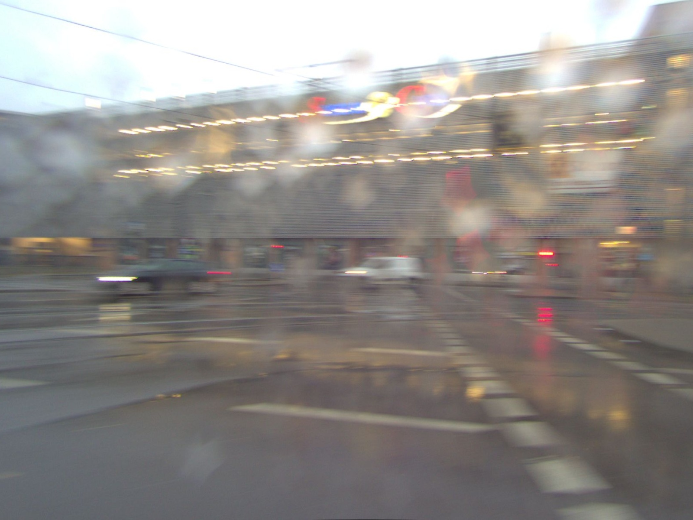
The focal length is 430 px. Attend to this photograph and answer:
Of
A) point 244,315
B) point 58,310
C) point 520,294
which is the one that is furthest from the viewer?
point 244,315

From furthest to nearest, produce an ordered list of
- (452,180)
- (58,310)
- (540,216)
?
(452,180) > (540,216) > (58,310)

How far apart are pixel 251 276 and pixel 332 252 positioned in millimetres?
26190

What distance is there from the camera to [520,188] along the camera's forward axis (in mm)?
44486

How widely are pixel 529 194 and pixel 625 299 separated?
25.9 meters

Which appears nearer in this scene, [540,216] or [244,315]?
[244,315]

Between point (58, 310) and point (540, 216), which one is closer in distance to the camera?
point (58, 310)

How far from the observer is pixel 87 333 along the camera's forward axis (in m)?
7.77

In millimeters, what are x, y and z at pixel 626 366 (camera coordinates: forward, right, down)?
(19923, 13588, 4948)

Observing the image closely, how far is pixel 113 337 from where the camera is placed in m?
7.79

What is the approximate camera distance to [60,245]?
239 feet

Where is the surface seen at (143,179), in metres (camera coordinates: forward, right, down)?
(63.06, -29.07, -11.13)

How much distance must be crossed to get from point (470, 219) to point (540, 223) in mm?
10485

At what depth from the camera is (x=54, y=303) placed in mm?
12246

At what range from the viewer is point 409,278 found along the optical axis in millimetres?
25453

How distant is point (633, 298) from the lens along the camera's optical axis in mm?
19258

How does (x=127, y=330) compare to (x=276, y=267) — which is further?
(x=276, y=267)

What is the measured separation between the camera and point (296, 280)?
89.0ft

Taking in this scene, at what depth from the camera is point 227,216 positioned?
57.8 metres

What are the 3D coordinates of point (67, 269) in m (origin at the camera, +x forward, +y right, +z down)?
(38.60, -24.32, 0.79)

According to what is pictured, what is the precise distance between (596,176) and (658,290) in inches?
856

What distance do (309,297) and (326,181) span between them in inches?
1082

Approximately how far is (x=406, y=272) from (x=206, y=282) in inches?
456
